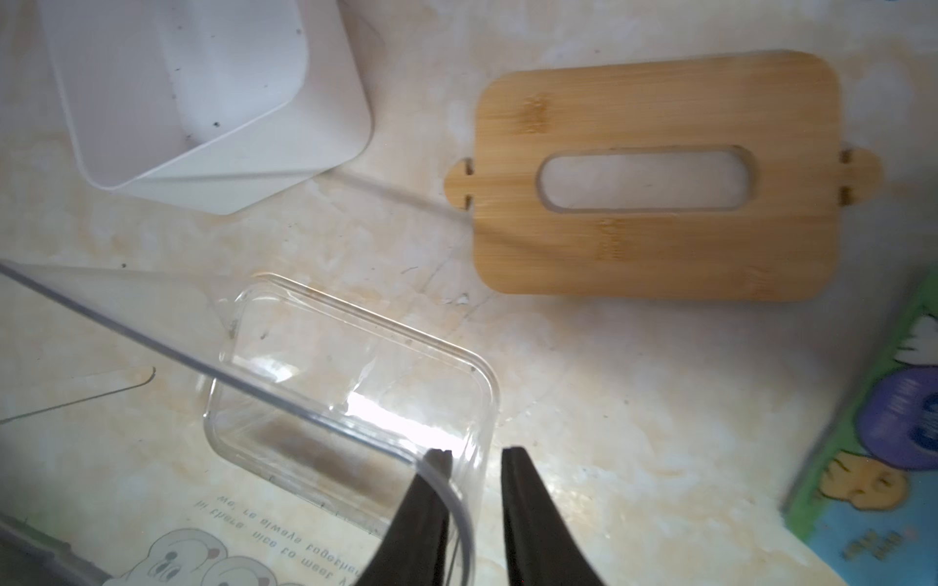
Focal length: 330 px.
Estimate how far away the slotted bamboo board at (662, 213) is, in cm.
16.0
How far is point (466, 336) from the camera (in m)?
0.185
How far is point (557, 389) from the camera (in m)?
0.178
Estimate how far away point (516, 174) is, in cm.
17.9
